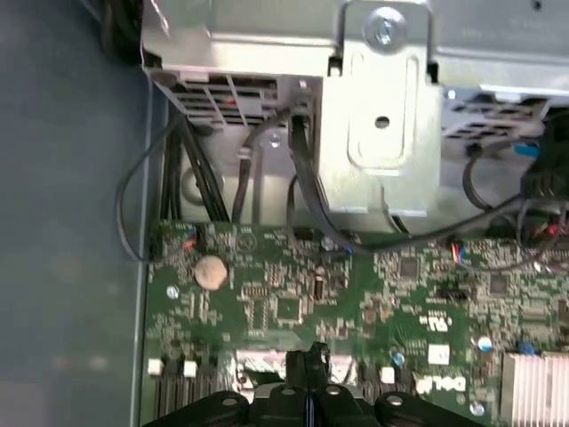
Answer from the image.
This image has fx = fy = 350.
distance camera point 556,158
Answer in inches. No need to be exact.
Its depth is about 6 in.

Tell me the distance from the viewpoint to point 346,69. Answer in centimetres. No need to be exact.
Roughly 14 cm.

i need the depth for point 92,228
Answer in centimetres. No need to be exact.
It's 16 cm away.

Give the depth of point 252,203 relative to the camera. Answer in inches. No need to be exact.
9 in, roughly.

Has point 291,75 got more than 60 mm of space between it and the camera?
Yes.

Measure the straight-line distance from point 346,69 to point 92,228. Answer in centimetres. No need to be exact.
Roughly 13 cm.

